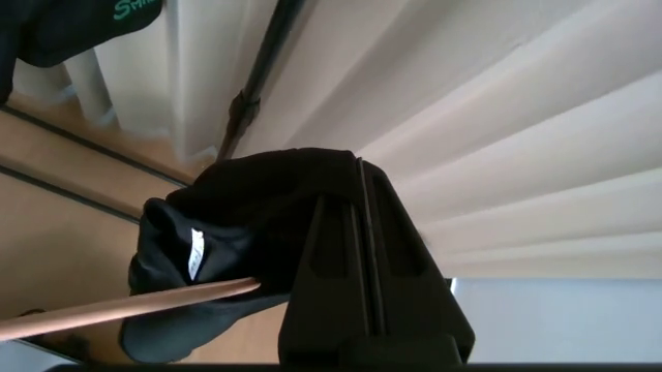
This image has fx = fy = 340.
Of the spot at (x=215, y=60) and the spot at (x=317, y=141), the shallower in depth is the spot at (x=215, y=60).
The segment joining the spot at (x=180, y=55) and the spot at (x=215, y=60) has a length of 8.1 centimeters.
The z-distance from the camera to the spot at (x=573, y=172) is 60.1 centimeters.
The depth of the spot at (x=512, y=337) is 106.7 centimeters.
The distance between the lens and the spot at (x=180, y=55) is 63.2 centimeters.
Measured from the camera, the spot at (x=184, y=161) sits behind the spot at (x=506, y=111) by 63.1 centimeters.
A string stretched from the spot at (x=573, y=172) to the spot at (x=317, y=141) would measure 55.3 centimeters.
